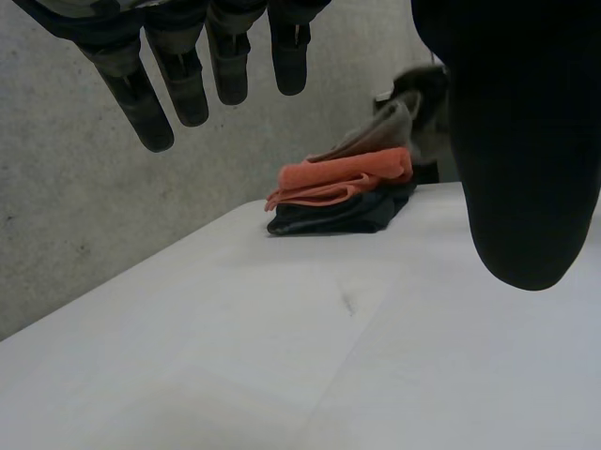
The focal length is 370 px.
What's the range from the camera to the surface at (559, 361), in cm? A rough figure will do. 26 centimeters
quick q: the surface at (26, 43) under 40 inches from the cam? yes
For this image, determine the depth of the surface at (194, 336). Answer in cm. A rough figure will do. 42 centimeters
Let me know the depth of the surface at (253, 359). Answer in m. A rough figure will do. 0.35 meters
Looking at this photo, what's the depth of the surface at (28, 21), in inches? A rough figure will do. 23 inches
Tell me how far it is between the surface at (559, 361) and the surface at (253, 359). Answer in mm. 251 millimeters
